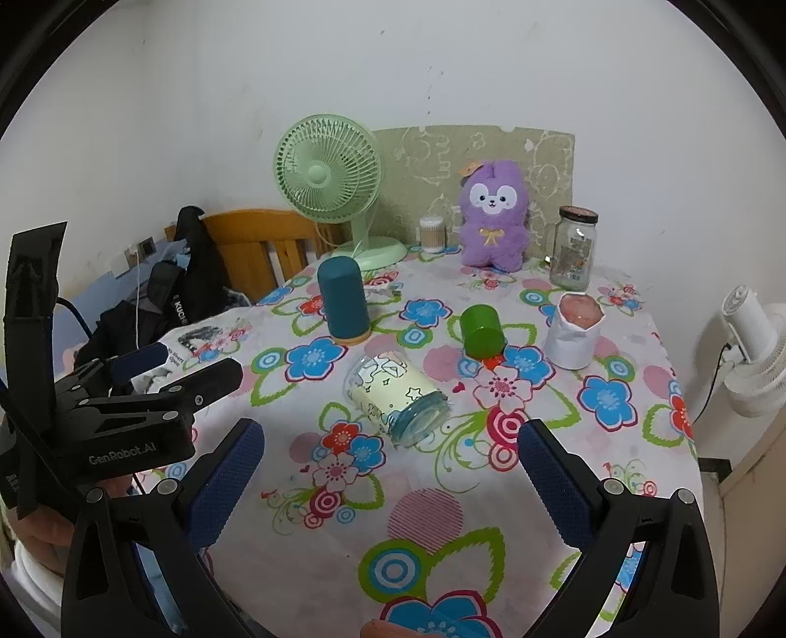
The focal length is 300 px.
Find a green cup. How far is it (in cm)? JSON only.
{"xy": [481, 329], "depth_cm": 33.0}
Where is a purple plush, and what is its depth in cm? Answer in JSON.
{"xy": [495, 200], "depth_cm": 50.1}
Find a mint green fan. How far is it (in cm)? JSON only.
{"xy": [325, 165], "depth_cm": 45.4}
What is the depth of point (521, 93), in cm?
40.8
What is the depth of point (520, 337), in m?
0.381
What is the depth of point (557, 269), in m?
0.469
